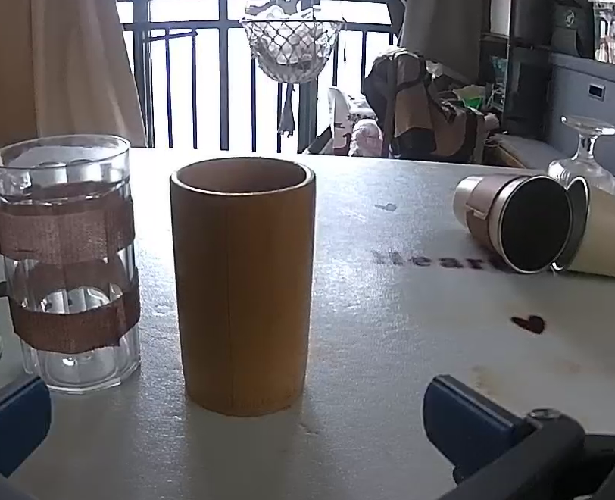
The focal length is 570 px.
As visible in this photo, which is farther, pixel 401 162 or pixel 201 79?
pixel 201 79

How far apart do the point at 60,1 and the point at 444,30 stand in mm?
1797

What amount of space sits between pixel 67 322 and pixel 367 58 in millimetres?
2532

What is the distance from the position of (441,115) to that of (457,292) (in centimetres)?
140.2

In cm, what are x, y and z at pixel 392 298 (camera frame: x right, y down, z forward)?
(6.2, 3.5, 40.8)

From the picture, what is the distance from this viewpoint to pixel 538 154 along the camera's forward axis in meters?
1.794

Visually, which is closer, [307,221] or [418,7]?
[307,221]

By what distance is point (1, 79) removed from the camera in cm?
242.3

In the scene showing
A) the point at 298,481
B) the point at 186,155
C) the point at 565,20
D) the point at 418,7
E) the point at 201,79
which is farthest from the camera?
the point at 201,79

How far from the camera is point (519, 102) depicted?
6.542 ft

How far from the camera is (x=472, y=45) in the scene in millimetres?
2363

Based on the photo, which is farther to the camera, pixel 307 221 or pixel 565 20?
pixel 565 20

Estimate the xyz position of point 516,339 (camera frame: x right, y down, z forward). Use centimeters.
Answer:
(14.2, 5.9, 36.0)

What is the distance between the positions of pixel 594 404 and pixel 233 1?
8.449 feet

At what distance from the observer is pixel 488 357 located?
1.121 feet

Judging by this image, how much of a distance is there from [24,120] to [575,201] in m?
2.691

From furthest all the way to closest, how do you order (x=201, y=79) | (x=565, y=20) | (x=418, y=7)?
(x=201, y=79) → (x=418, y=7) → (x=565, y=20)

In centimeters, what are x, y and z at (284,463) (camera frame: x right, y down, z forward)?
(-0.9, 10.0, 25.2)

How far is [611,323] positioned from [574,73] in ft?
5.376

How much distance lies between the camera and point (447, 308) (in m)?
0.398

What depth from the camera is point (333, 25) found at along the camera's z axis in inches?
75.91

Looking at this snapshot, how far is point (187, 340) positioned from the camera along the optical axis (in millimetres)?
276

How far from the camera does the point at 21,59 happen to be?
2.390m
